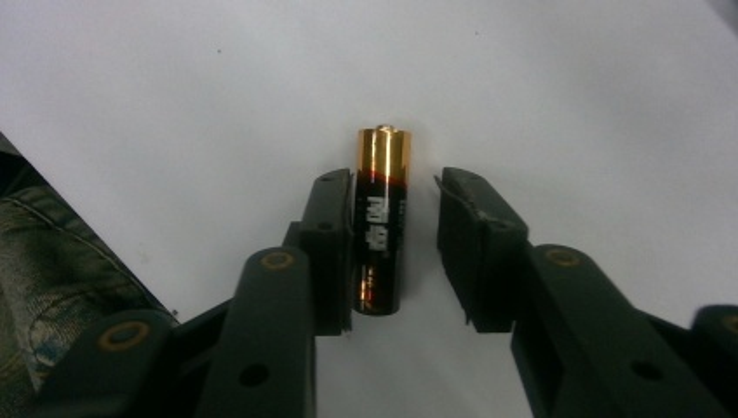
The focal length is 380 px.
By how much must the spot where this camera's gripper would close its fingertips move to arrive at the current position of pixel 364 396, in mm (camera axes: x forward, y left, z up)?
(4, 10, -49)

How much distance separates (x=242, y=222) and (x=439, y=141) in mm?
62

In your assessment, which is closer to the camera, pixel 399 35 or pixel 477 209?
pixel 477 209

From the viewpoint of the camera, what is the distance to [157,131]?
11.2 centimetres

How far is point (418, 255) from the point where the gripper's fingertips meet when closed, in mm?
8

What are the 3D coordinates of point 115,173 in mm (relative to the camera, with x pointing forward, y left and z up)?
(115, 77, 11)

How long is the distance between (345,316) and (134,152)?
0.275ft

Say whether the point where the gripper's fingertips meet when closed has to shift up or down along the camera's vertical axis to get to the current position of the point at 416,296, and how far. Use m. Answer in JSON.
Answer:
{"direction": "down", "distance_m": 0.017}

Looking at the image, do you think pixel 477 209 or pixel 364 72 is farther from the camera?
pixel 364 72

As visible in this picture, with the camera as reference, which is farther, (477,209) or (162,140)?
(162,140)

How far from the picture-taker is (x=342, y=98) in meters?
0.11

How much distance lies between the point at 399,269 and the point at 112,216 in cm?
9.0

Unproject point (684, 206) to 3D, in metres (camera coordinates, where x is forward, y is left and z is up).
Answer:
(0.103, -0.087, 0.001)

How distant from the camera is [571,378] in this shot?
0.177 feet

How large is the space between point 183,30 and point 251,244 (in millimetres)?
65

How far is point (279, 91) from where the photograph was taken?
4.27 inches

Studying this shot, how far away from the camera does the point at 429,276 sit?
0.11m

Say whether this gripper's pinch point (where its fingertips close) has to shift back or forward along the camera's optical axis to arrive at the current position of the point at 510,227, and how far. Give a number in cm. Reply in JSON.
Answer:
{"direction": "back", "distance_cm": 4.0}

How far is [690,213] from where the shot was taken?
10.3 cm

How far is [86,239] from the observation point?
0.20 meters

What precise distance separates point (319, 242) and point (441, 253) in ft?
0.14

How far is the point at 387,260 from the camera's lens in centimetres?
9.9

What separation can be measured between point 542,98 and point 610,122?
0.064ft

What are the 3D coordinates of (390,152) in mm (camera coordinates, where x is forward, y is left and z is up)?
(96, -6, 15)

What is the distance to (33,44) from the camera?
0.11m
